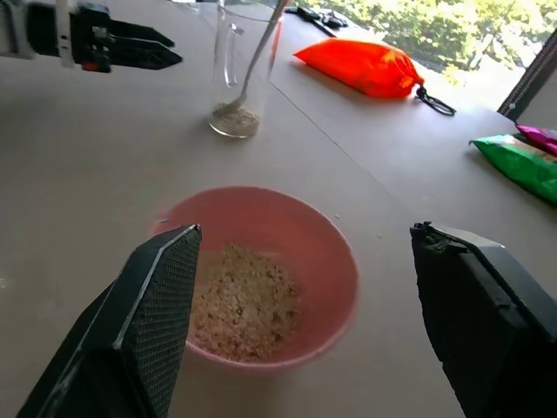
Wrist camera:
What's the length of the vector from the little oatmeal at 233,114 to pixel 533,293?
35.6 cm

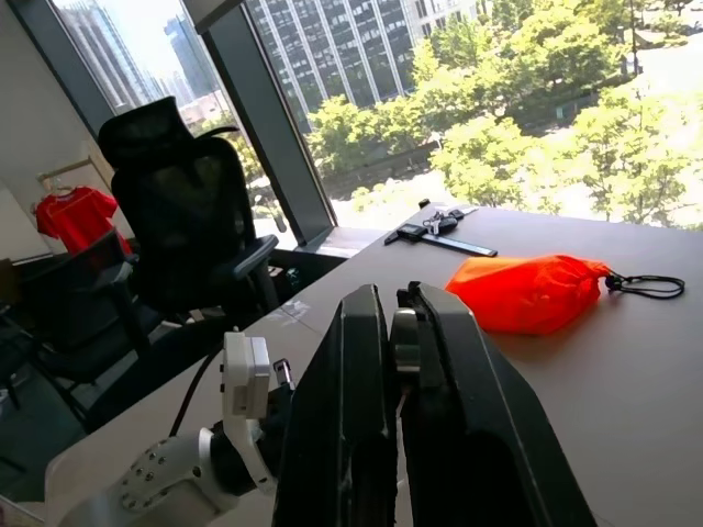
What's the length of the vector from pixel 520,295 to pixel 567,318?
5.4 cm

